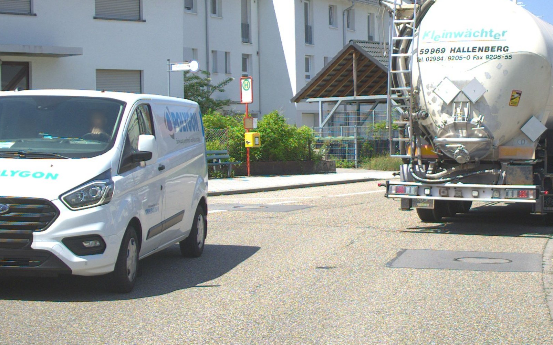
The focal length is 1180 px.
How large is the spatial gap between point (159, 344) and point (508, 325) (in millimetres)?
2941

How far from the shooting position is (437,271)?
43.8 ft

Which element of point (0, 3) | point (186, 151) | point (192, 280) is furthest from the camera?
point (0, 3)

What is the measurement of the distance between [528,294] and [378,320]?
2256mm

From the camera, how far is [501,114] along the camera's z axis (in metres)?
17.5

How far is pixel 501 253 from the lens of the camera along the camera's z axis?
15.5 m

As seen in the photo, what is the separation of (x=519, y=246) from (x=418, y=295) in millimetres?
5441

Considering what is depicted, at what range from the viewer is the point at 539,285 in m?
12.3

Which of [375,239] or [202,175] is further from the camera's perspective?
[375,239]

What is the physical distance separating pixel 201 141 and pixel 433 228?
597 cm

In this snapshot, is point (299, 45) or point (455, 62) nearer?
point (455, 62)

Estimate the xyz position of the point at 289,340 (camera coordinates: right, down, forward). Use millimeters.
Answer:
(97, 1265, 8953)

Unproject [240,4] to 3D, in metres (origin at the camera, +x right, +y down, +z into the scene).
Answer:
(-1.72, -7.88, 55.71)

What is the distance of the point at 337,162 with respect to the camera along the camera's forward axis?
38.3 meters

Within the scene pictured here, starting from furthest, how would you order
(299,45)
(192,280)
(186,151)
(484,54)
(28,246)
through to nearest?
(299,45), (484,54), (186,151), (192,280), (28,246)

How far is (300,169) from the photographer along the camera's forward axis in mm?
36970

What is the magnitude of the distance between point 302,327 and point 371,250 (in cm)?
613

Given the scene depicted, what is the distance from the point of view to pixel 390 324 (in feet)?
31.8

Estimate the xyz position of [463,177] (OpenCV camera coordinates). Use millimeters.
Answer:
(2811, 78, 17640)

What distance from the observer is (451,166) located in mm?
18358

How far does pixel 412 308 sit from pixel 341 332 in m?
1.53

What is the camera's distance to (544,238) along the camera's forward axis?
17.7 metres

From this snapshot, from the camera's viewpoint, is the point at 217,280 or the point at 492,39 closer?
the point at 217,280
